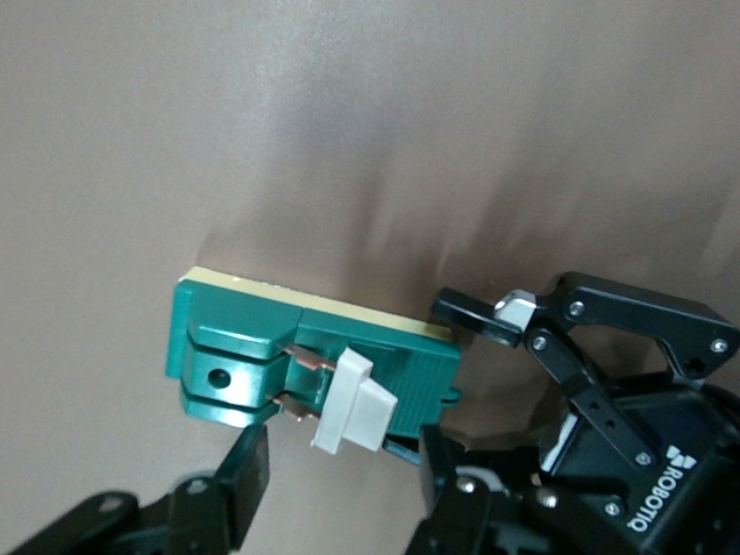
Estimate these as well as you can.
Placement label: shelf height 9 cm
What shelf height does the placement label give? 9 cm
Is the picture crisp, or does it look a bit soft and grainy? A bit soft and grainy
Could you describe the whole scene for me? A green device with a cream-coloured edge, copper-coloured metal parts and a white piece sits against a plain greyish-beige surface. Black robotic gripper parts reach in from the bottom and the right, one of them carrying white lettering. Soft shadows spread across the surface above the device.
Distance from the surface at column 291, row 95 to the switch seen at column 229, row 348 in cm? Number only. 10.0
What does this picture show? It shows a green electrical-looking device with a white handle-like piece, next to black robotic gripper parts on a plain surface.
